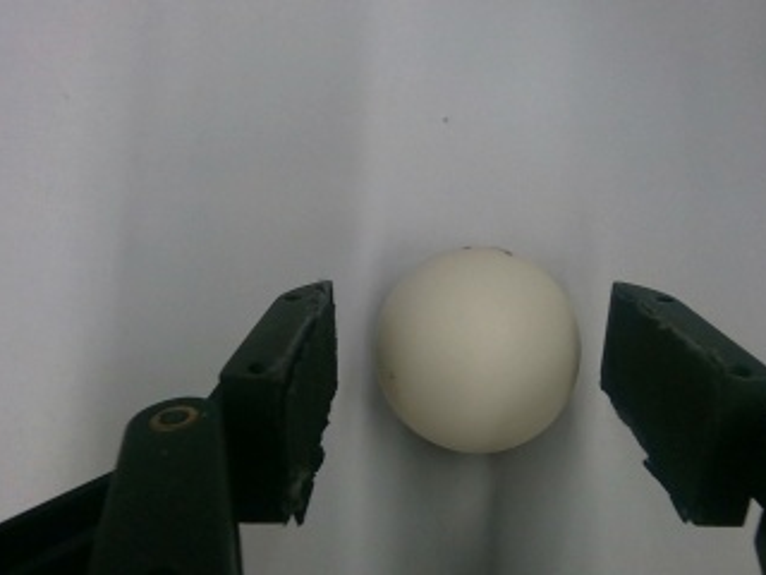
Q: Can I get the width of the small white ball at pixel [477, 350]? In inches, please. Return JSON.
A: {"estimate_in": 1.4}
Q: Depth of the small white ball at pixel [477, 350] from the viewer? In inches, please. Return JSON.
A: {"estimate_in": 3.4}
